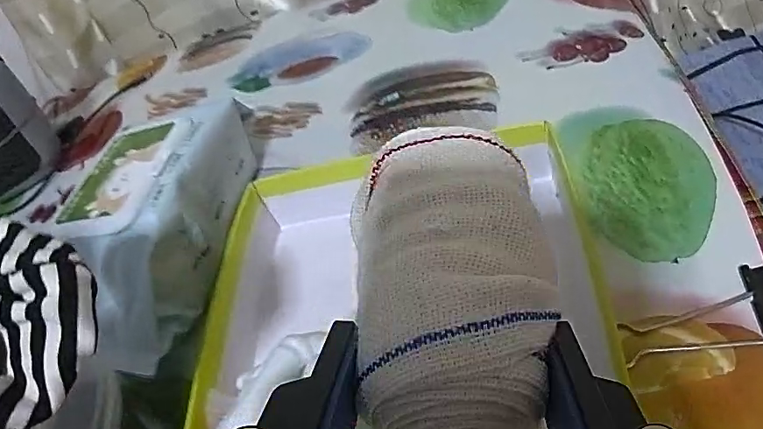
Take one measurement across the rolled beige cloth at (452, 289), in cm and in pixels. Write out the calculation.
Actual span: about 4.4 cm
Endpoints: (356, 294), (557, 284)
Apparent span = sqrt((557 - 356)^2 + (294 - 284)^2) = 201 px
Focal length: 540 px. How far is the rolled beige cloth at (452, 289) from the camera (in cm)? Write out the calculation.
Distance from the camera = focal length * actual span / apparent span = 540 * 4.4 / 201 = 11.8 cm
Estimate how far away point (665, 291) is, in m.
0.207
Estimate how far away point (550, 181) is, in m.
0.254
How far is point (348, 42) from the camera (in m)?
0.420
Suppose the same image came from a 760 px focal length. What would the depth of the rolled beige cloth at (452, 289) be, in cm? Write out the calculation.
Distance from the camera = focal length * actual span / apparent span = 760 * 4.4 / 201 = 16.6 cm
